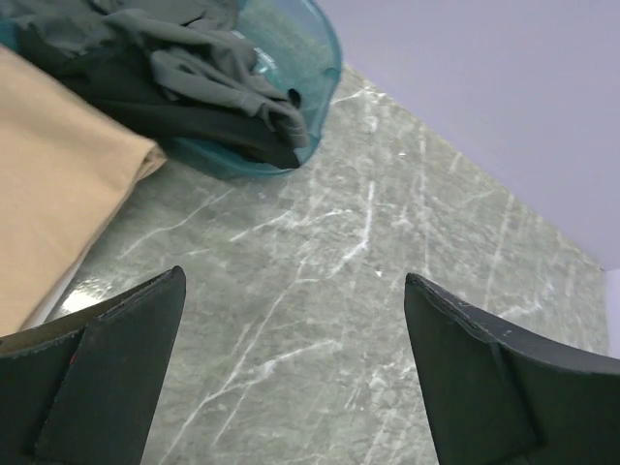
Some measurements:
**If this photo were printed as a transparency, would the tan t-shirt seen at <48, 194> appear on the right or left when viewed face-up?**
Left.

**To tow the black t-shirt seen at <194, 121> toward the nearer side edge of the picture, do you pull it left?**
Yes.

